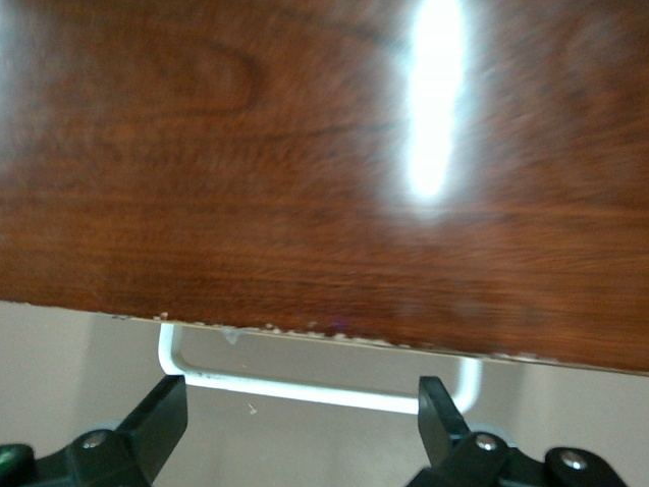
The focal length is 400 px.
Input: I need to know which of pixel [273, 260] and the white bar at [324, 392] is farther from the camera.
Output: the white bar at [324, 392]
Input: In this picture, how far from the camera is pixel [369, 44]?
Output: 17.2 centimetres
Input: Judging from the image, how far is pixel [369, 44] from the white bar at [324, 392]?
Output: 16.6 centimetres
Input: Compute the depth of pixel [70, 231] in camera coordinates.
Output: 16.8 centimetres
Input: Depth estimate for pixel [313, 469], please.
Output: 33.7 centimetres
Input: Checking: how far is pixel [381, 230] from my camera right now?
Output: 15.7 centimetres
